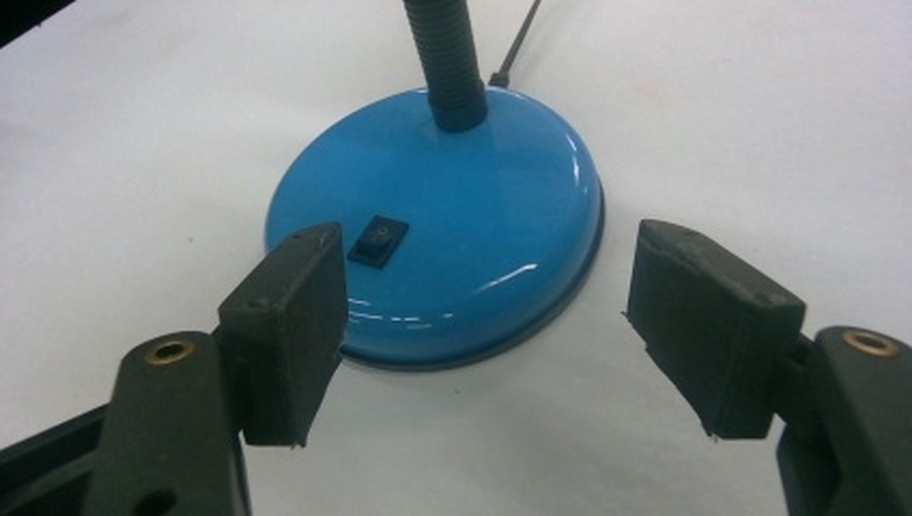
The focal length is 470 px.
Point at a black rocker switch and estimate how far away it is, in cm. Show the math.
Pixel: (383, 231)
Edges: (363, 263), (392, 220)
Size in pixels = sqrt((392 - 363)**2 + (263 - 220)**2) = 52 px
Actual size ~ 2.0 cm
Distance from the camera = focal length * actual size / size in pixels = 470 * 2.0 / 52 = 18.1 cm
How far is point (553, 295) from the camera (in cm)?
16.3
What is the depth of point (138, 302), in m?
0.21
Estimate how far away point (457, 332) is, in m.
0.15
